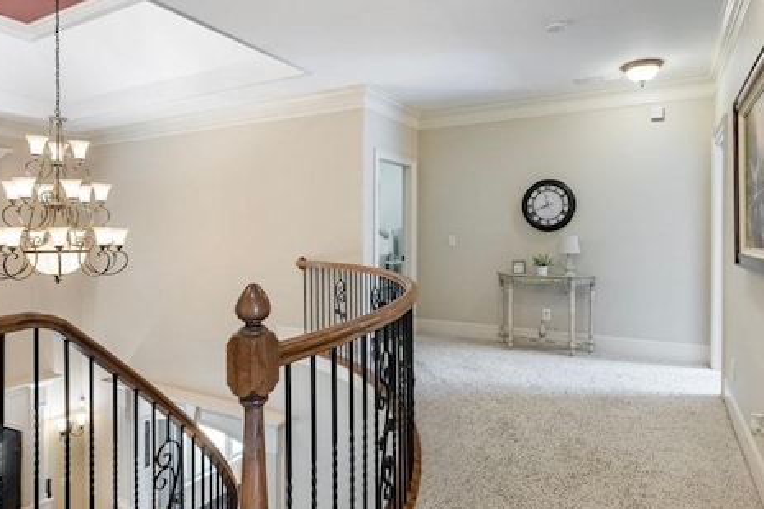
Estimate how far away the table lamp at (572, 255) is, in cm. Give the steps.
Edges: (571, 235), (571, 276)
Actual span ≈ 38.4 cm
Span in pixels = 276 - 235 = 41 px
Focal length ≈ 500 px
Distance from the camera = focal length * actual span / span in pixels = 500 * 38.4 / 41 = 468.3 cm
